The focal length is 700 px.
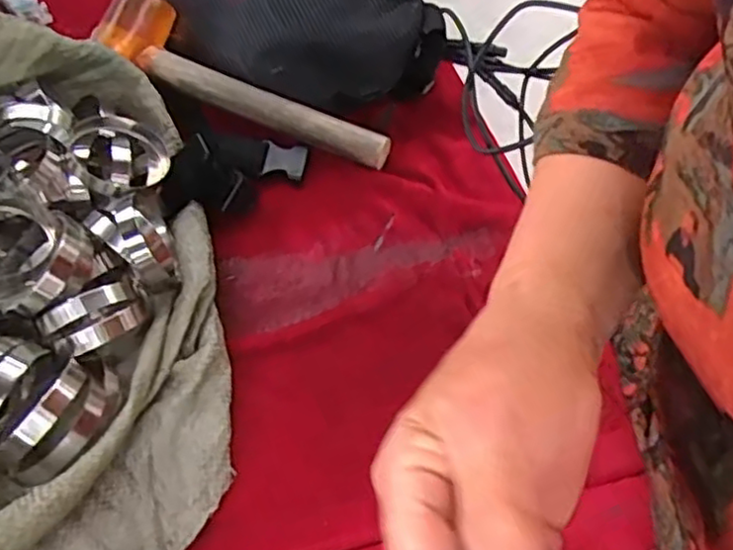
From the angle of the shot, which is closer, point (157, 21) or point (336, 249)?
point (336, 249)

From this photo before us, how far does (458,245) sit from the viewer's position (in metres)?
0.530

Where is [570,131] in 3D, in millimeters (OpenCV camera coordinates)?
(89, -63, 304)

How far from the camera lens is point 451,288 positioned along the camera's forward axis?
1.659ft

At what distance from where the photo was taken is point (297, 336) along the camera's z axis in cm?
48.2

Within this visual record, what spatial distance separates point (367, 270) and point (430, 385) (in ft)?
0.915

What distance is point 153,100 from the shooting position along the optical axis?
0.560 metres

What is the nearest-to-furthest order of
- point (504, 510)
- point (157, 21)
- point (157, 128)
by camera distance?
point (504, 510) < point (157, 128) < point (157, 21)

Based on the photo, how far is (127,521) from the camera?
406mm

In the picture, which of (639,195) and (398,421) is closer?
(398,421)

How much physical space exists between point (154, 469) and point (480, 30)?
2085mm

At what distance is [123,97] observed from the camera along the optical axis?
573 millimetres

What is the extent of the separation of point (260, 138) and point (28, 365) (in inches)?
10.79

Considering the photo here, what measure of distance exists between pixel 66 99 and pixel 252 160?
0.172 metres

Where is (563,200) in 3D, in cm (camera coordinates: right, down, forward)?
(8.0, -3.1, 28.6)

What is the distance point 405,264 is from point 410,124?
0.509 ft

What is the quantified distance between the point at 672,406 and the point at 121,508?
0.304 metres

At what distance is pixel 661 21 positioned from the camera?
29.2cm

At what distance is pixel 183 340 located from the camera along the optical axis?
1.509 feet

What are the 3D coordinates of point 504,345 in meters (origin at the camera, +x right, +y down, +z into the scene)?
(0.048, 0.024, 0.243)

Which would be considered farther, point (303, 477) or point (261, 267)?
point (261, 267)

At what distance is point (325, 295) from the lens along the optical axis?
510mm

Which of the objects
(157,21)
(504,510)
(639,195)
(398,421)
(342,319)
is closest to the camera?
(504,510)
